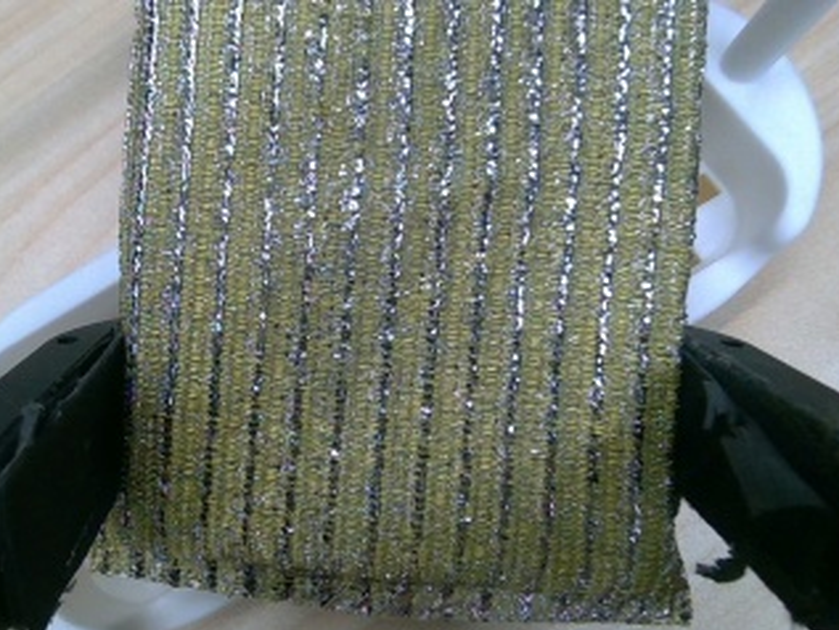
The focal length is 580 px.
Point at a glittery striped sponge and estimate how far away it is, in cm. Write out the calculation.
Pixel: (406, 218)
Edge pixels: (122, 296), (680, 312)
Apparent span = √((680 - 122)² + (312 - 296)²) = 558 px
Real span ≈ 7.6 cm
Distance from the camera = focal length · real span / apparent span = 580 · 7.6 / 558 = 7.9 cm
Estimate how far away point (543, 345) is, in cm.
7.6
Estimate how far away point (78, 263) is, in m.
0.136
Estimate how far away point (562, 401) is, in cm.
7.6
